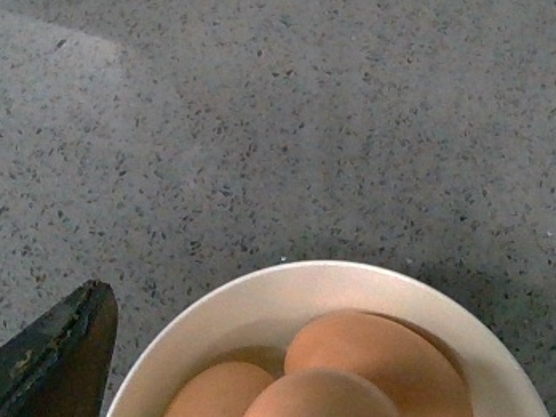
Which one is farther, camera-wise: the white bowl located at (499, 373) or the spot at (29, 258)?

The spot at (29, 258)

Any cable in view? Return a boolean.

False

